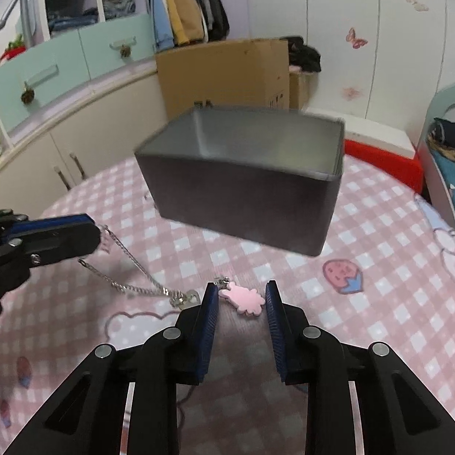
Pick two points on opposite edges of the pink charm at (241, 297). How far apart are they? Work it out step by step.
Physical span ≈ 1.5 cm
Edges: (237, 311), (245, 287)
Apparent span = sqrt((245 - 237)^2 + (311 - 287)^2) = 25 px
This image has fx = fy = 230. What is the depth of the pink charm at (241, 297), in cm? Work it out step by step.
Depth = focal length * physical span / apparent span = 230 * 1.5 / 25 = 13.8 cm
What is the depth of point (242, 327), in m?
0.132
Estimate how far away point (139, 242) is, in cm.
18.4
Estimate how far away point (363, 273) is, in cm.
14.6
